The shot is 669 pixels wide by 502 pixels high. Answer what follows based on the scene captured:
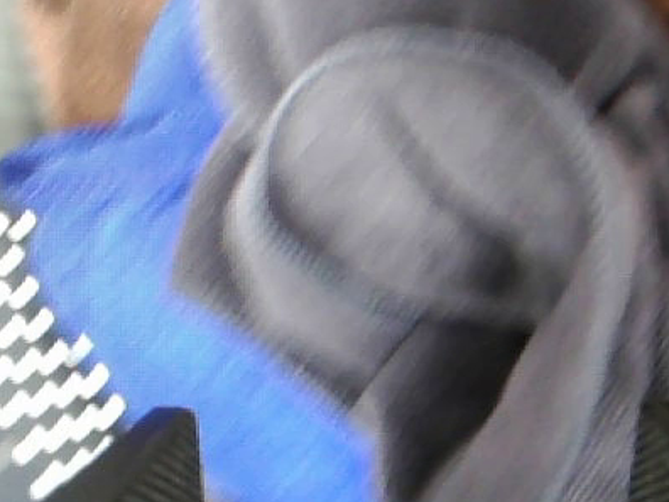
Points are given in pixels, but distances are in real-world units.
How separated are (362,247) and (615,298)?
5.0cm

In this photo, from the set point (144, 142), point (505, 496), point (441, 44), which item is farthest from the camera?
point (144, 142)

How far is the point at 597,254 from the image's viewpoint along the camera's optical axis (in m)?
0.135

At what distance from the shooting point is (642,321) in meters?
0.145

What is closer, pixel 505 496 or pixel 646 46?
pixel 505 496

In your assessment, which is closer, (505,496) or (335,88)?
(505,496)

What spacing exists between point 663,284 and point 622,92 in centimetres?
3.9

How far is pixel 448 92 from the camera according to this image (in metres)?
0.150

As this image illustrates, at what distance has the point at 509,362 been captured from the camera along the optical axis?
16.8 cm

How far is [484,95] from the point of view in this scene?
14.8 centimetres

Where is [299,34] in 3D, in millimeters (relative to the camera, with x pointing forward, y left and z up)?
(172, 7, 44)

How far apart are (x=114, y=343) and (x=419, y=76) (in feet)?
0.370

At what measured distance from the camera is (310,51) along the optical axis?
17.2 centimetres

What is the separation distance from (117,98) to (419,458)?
0.424ft

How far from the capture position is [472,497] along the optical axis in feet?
0.428

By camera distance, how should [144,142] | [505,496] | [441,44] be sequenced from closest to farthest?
[505,496] → [441,44] → [144,142]

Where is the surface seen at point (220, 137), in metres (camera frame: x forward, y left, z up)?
(0.195, 0.026, 0.026)

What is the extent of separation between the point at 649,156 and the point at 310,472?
0.351 ft

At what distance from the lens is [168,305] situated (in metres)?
0.209

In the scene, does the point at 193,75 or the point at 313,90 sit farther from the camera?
the point at 193,75

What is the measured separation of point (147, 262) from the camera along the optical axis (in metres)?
0.211

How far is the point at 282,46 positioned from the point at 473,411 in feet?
0.279

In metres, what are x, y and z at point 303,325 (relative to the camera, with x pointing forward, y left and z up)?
(0.172, 0.006, -0.015)
